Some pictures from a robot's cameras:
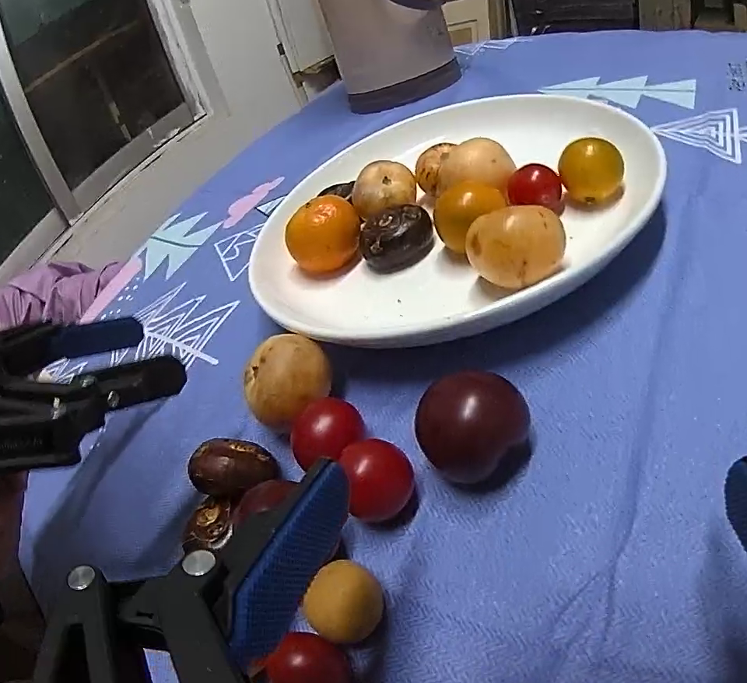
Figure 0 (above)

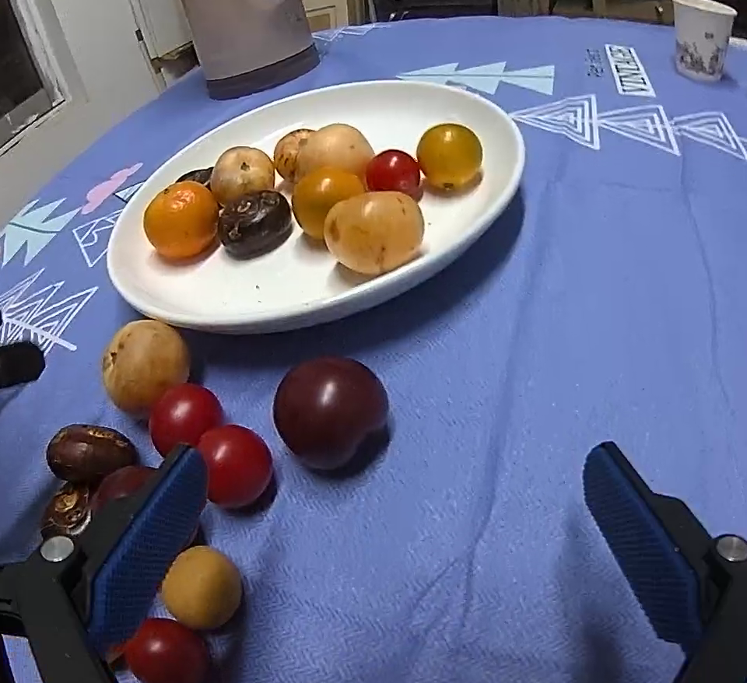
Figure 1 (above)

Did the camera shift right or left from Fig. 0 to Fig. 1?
right

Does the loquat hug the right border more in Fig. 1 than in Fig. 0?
no

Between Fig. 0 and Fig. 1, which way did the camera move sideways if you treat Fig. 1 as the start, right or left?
left

